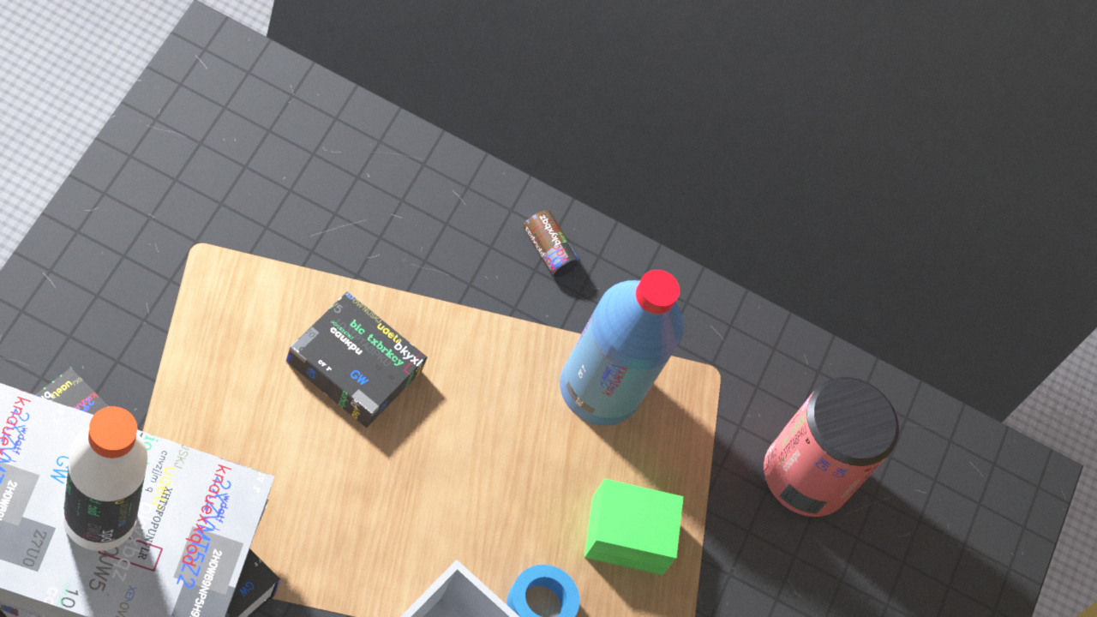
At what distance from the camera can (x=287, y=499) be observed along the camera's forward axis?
1.596 metres

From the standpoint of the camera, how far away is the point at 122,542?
1466 millimetres

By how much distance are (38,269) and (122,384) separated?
11.5 cm

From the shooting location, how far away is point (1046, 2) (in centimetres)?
172.8

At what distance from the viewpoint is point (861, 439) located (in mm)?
1611

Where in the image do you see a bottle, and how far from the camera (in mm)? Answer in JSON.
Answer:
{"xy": [623, 349], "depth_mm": 1586}

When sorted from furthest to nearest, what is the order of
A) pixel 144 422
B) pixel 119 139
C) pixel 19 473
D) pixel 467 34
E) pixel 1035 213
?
pixel 467 34
pixel 1035 213
pixel 119 139
pixel 144 422
pixel 19 473

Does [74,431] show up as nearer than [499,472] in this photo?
Yes

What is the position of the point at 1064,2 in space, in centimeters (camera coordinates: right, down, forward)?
(41.5, -24.6, 171.9)

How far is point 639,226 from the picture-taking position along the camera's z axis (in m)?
2.202

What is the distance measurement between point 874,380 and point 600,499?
0.941ft

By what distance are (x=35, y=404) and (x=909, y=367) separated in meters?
1.012

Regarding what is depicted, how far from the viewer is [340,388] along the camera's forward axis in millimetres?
1621

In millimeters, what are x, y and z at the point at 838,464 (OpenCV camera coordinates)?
(218, 117, 1607)

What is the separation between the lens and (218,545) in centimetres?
148.3

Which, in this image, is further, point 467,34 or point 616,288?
point 467,34

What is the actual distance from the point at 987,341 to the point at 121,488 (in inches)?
40.34

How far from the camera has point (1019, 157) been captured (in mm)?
1883
